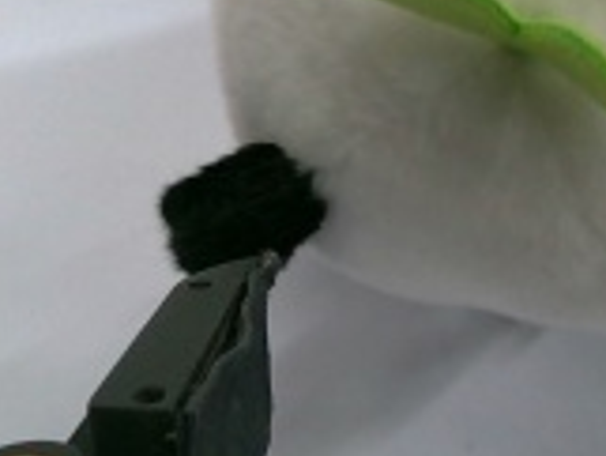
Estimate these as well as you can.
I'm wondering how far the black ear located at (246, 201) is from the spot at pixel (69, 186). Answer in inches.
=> approx 3.3 in
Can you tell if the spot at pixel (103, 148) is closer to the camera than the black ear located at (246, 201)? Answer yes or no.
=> No.
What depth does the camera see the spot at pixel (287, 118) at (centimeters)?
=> That's 15.5 cm.
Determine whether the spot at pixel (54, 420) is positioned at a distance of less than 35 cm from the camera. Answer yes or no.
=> Yes.
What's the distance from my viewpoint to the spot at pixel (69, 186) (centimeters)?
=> 21.1 cm.
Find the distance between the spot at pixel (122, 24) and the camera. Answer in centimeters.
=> I'd say 26.6 cm.
